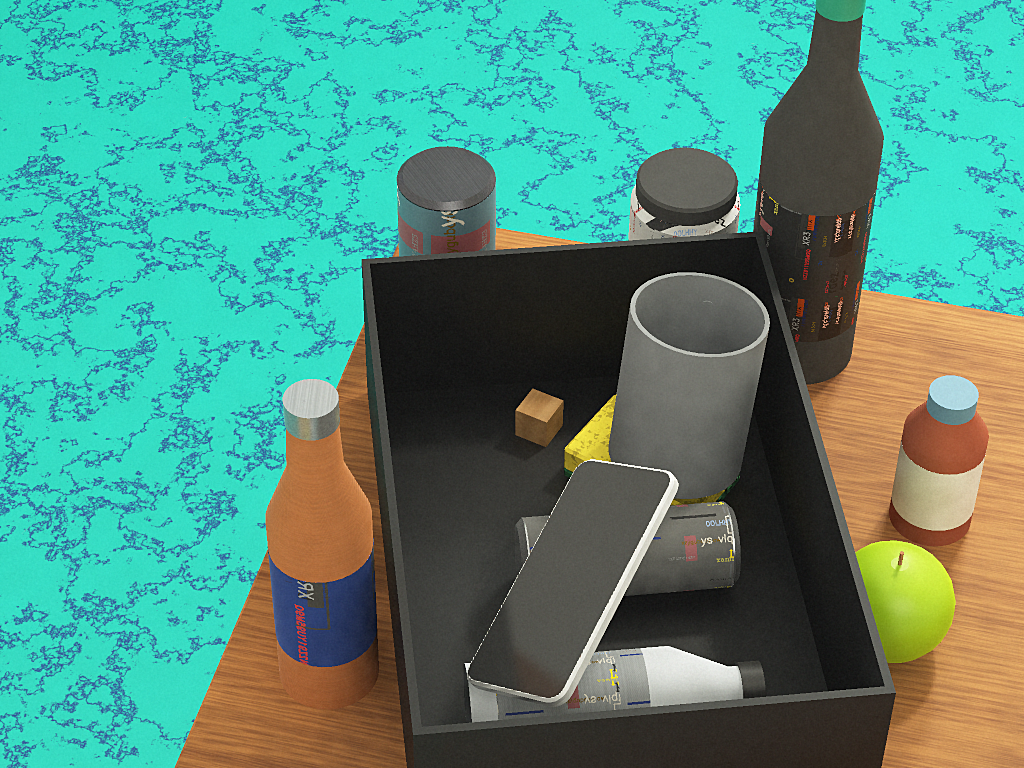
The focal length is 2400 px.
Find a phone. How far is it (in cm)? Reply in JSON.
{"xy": [572, 582], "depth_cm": 136.3}
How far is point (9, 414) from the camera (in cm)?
280.0
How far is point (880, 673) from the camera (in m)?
1.299
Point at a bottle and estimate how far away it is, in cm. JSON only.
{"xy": [939, 465], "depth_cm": 147.3}
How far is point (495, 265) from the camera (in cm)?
154.4
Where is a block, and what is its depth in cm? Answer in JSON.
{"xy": [539, 417], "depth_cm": 156.5}
